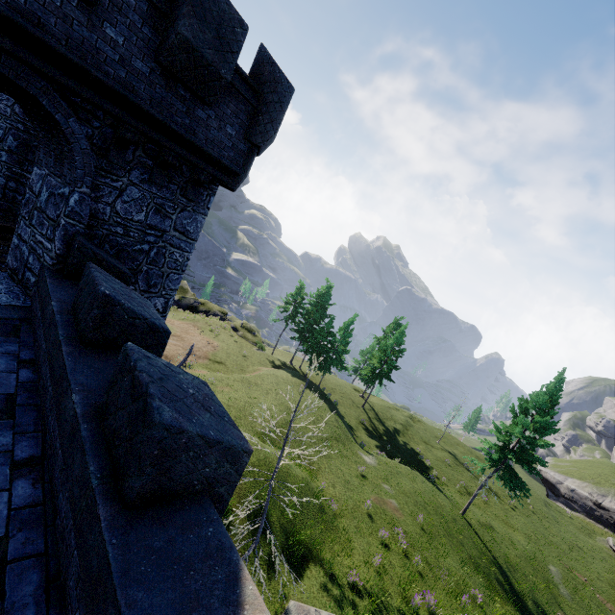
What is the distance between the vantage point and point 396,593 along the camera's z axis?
15727 millimetres

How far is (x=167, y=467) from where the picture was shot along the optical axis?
107 inches

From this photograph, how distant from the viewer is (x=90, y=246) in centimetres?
651

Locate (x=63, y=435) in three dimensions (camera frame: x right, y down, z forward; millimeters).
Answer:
(-2779, 1463, 3508)

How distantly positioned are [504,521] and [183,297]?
54.5m

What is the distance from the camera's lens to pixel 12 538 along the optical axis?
2.99 m

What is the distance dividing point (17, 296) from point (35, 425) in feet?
14.1

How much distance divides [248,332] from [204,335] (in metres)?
7.62

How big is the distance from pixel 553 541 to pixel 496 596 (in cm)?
1785

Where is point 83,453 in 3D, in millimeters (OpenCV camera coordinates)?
(-2193, 1423, 3006)

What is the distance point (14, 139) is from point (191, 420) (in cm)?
1432

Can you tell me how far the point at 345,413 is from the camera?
39.2 m

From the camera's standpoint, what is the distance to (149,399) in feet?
8.89

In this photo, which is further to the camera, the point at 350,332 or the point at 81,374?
the point at 350,332

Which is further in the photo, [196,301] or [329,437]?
[196,301]

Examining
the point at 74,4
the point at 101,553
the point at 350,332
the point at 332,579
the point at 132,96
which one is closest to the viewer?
the point at 101,553

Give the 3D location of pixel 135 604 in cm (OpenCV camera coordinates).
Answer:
(-117, 203, 209)

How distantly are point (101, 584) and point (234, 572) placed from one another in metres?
0.98

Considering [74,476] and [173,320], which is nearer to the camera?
[74,476]

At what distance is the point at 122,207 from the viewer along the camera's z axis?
24.0 feet

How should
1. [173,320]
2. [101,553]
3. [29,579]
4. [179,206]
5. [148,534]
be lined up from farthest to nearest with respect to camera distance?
[173,320]
[179,206]
[29,579]
[148,534]
[101,553]

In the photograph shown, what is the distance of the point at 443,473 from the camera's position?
36000 millimetres

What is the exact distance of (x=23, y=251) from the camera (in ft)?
23.9
